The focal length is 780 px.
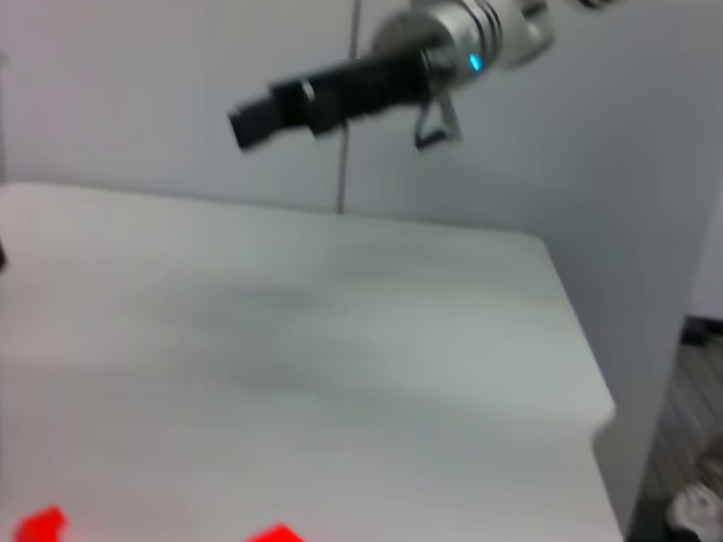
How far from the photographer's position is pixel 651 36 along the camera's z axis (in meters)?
0.80

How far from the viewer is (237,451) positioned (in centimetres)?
40.1

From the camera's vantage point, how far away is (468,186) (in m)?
0.85

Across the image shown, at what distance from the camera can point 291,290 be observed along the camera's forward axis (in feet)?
2.05

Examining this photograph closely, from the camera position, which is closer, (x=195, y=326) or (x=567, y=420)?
(x=567, y=420)

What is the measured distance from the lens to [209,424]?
1.390ft

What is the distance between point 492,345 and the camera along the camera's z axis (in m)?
0.55

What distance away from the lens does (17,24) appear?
32.98 inches

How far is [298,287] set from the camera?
0.63 m

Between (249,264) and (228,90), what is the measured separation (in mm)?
253

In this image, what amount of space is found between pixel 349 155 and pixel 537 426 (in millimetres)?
471

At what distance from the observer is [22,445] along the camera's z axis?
393 millimetres

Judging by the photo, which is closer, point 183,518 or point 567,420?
point 183,518

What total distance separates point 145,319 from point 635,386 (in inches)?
23.47

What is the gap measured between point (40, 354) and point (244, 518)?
0.692ft

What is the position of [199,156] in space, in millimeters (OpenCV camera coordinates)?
(-179, -126, 866)

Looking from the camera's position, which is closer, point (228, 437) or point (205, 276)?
point (228, 437)

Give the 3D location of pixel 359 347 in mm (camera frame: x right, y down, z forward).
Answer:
(-1, 53, 532)

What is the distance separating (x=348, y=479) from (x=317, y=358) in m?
0.14

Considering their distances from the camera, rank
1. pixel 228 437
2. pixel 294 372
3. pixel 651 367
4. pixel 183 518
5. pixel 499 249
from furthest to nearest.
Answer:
pixel 651 367
pixel 499 249
pixel 294 372
pixel 228 437
pixel 183 518

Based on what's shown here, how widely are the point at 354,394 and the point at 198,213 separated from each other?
407 millimetres

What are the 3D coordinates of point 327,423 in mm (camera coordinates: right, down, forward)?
(-19, 86, 435)

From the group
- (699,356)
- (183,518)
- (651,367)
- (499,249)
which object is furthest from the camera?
(699,356)
